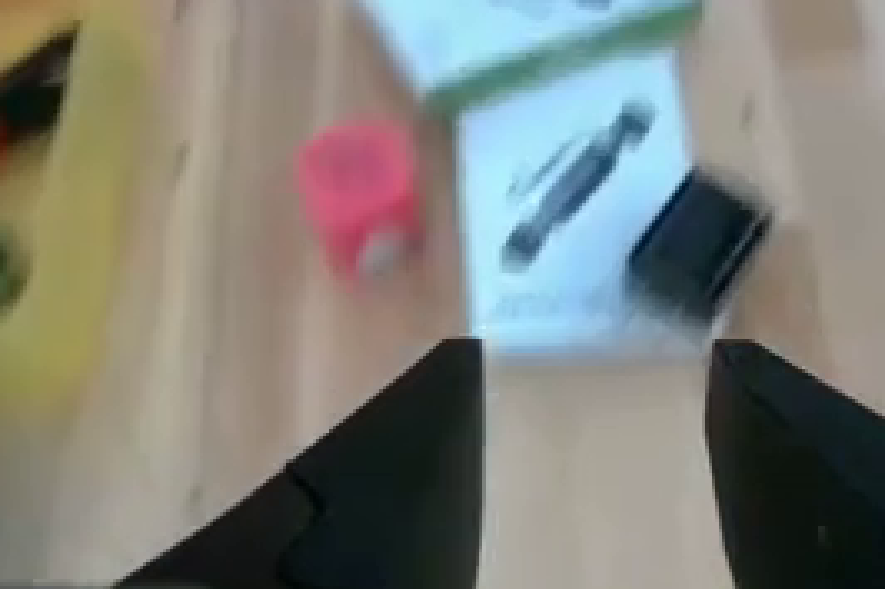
the small black block width (real): 2.9 cm
the small black block range from camera: 33.3 cm
length of the small black block: 4.3 cm
